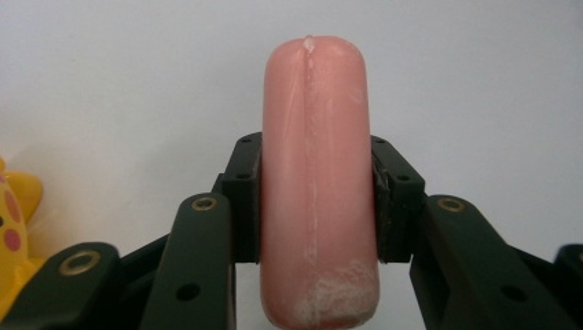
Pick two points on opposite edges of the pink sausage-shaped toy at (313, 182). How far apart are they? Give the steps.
Physical span ≈ 3.1 cm
Edges: (261, 182), (371, 182)
Apparent span = 371 − 261 = 110 px
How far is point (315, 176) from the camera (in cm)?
7.8
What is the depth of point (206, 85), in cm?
20.3
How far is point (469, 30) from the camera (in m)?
0.22
